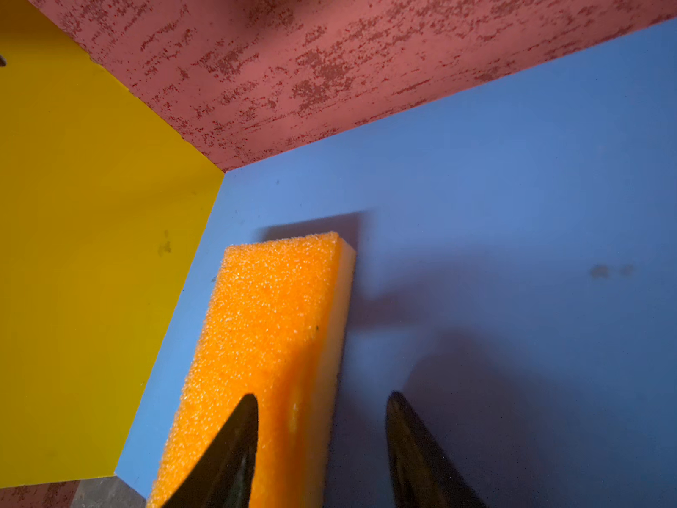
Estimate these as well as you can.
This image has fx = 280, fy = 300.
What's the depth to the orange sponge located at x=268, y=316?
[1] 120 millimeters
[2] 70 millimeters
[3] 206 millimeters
[1] 120 millimeters
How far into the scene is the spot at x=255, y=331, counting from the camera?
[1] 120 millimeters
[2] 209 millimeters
[1] 120 millimeters
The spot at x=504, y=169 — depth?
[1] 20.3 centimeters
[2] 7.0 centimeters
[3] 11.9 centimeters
[3] 11.9 centimeters
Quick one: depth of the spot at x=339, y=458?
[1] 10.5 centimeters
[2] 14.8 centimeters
[1] 10.5 centimeters
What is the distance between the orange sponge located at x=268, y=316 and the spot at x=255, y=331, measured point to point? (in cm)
0.8 centimeters
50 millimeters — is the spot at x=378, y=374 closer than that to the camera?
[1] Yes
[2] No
[2] No
